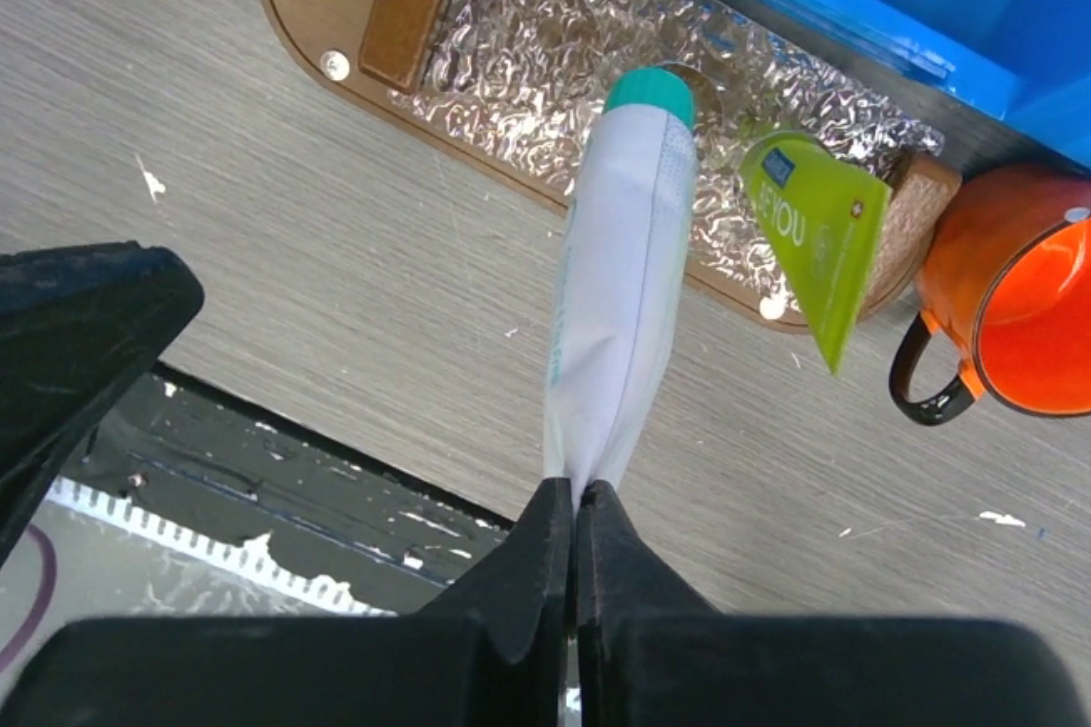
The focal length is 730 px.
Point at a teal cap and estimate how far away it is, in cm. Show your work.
Pixel: (645, 86)
Opposite edges: (615, 85), (693, 103)
Apparent span = √((693 - 615)² + (103 - 85)²) = 80 px
Actual span ≈ 2.2 cm
Distance = focal length · actual span / apparent span = 730 · 2.2 / 80 = 20.1 cm
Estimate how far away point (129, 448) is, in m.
0.435
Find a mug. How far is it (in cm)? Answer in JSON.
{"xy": [1070, 283], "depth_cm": 34.1}
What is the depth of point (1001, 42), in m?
0.288
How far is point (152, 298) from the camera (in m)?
0.097
